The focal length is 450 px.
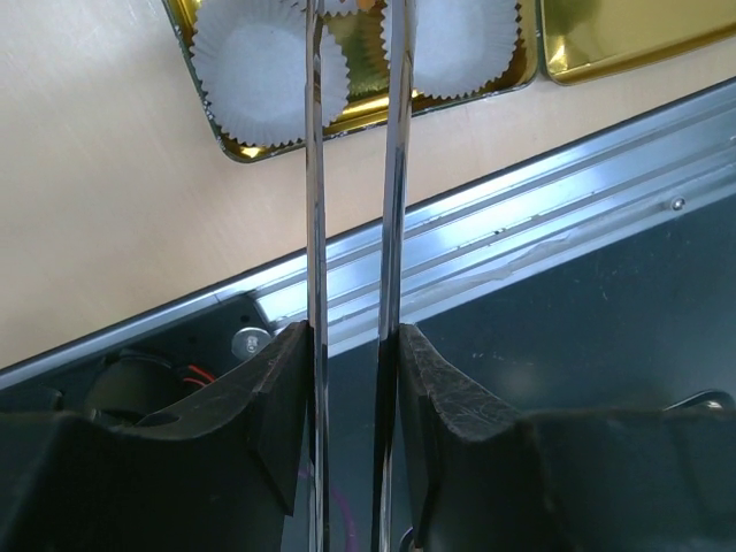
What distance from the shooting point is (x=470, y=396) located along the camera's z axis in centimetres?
8.5

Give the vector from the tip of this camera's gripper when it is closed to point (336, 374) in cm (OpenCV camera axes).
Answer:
(-2.2, 5.8, 21.4)

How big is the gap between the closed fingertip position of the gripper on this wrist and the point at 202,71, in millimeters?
155

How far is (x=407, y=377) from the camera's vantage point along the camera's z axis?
11.1 centimetres

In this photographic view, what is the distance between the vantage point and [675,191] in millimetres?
347

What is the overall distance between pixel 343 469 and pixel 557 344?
0.224 meters

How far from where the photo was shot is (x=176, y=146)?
26.4 centimetres

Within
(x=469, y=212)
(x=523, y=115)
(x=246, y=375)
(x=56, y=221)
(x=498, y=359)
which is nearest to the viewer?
(x=246, y=375)

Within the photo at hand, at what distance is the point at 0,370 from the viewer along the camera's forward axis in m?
0.306

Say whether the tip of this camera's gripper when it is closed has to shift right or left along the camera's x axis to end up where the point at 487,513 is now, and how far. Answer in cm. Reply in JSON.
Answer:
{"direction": "right", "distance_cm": 1.9}

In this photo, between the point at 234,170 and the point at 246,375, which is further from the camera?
the point at 234,170

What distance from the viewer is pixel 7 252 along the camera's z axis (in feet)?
0.893

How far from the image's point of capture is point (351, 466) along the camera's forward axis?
414 mm

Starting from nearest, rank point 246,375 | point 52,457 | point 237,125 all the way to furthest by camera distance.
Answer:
point 52,457 < point 246,375 < point 237,125

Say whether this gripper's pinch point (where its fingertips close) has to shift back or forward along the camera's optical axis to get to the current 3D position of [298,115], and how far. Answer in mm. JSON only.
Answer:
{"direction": "forward", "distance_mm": 96}

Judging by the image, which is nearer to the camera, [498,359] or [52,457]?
[52,457]

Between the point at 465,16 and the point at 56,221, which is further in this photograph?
the point at 56,221

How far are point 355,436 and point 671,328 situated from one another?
0.306 m

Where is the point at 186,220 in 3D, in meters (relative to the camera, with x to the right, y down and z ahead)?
(-0.117, -0.040, 0.285)

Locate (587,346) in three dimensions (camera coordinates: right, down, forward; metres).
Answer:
(0.194, 0.058, 0.402)

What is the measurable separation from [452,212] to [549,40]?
0.120 meters

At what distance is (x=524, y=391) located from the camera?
0.412 m

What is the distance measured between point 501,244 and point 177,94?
0.238 metres

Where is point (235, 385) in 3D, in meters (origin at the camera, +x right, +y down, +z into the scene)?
(-0.028, 0.021, 0.092)

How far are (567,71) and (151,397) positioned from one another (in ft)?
1.092

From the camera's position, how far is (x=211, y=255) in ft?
0.981

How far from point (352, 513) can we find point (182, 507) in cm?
43.7
